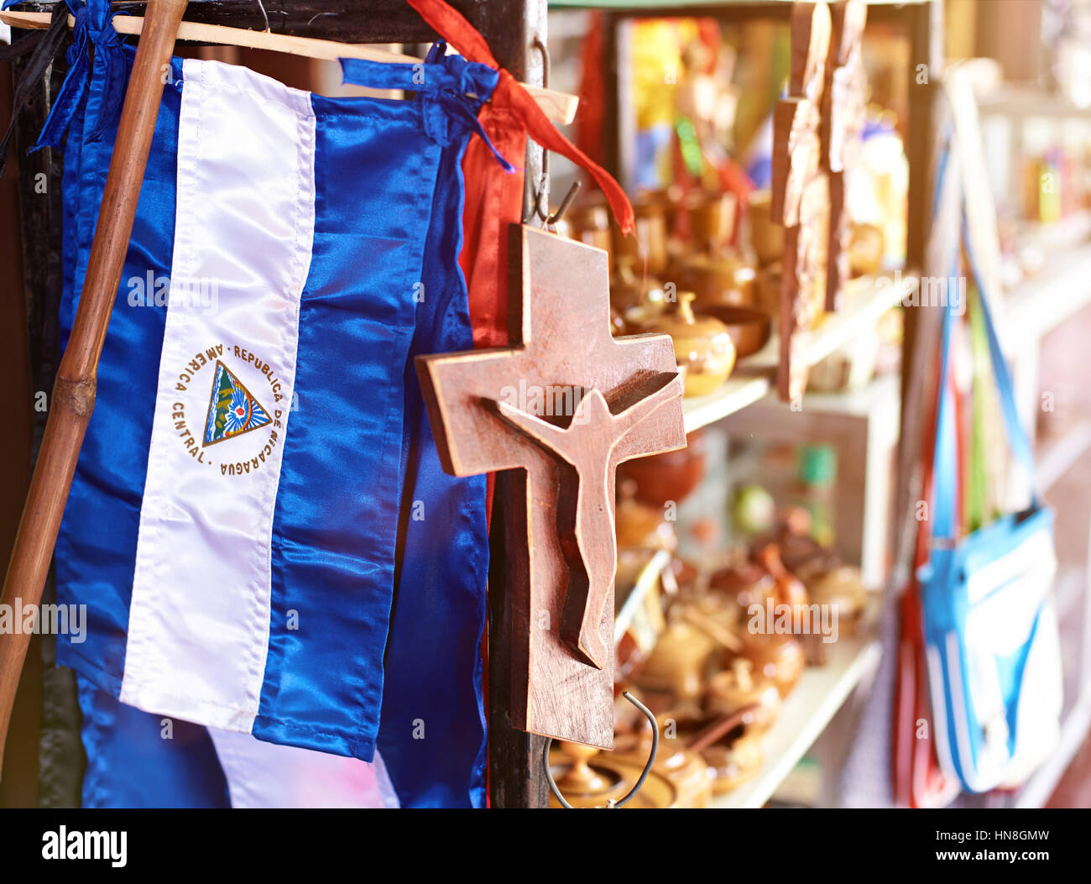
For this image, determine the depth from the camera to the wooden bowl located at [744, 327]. roughly 1.35 m
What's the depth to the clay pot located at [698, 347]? roughly 1.22 m
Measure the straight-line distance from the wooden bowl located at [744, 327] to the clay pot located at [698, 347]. roughly 0.13 m
